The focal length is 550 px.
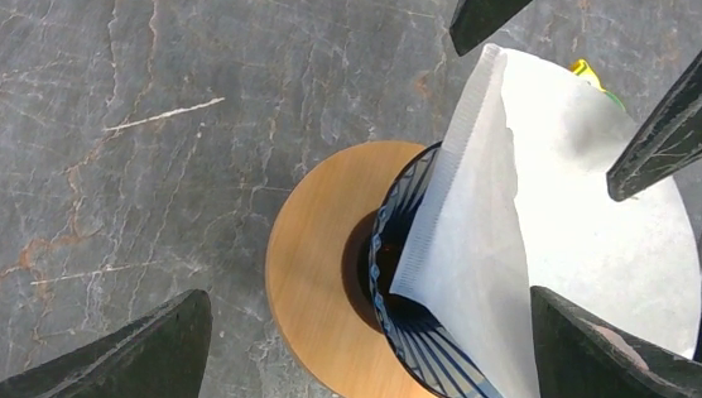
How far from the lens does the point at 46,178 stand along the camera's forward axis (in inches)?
11.48

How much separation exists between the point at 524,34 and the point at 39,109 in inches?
13.11

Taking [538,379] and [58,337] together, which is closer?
[538,379]

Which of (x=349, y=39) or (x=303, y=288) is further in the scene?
(x=349, y=39)

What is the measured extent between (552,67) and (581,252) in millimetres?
57

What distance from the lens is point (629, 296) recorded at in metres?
0.156

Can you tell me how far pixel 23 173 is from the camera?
289 mm

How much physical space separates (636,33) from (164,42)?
38.2cm

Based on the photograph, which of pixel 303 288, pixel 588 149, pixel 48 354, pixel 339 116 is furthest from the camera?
pixel 339 116

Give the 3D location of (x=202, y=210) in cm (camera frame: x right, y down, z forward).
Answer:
(-8.4, 0.7, 31.3)

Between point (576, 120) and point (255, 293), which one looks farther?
point (255, 293)

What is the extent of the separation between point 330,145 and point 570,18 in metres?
0.241

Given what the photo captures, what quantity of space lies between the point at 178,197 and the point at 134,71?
3.05 inches

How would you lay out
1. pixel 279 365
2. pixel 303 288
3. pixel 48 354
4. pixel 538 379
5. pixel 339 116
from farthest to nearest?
pixel 339 116
pixel 279 365
pixel 48 354
pixel 303 288
pixel 538 379

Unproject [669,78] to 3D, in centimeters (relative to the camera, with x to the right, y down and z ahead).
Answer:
(27.5, -10.3, 46.5)

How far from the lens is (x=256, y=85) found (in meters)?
0.342

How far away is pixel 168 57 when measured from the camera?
1.079 ft

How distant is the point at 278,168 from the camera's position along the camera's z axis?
1.094 ft

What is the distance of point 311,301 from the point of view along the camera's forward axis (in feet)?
0.733

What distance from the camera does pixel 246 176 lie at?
1.070 ft

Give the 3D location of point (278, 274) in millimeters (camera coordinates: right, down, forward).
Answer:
(-29, 31, 222)

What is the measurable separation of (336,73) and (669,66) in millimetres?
307

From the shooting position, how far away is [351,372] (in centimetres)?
22.1
